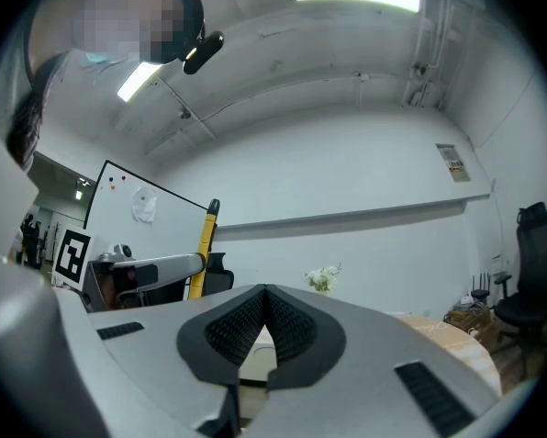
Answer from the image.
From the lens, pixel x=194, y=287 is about 13.8 cm away.
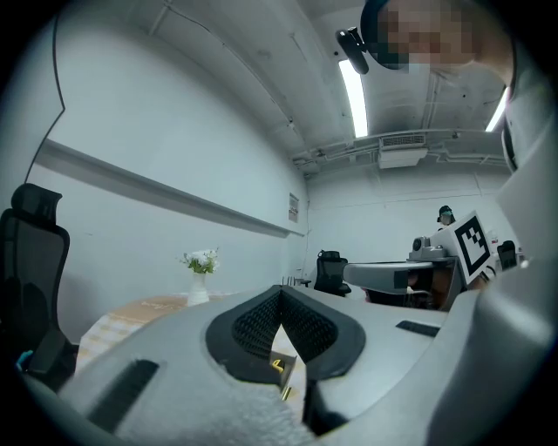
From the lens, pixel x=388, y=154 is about 179.9 cm away.
